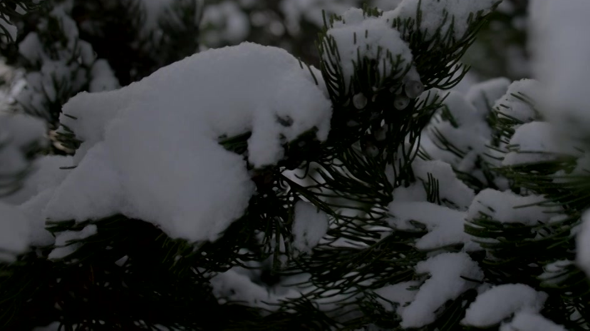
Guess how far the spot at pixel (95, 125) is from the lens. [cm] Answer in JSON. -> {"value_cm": 46.6}
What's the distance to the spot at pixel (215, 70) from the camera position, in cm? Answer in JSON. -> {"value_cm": 44.5}
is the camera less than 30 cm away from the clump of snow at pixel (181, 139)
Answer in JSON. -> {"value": false}
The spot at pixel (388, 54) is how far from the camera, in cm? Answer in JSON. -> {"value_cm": 43.6}
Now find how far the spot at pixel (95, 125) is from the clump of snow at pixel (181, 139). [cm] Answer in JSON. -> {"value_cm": 7.3}
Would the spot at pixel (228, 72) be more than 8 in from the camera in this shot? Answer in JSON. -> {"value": true}
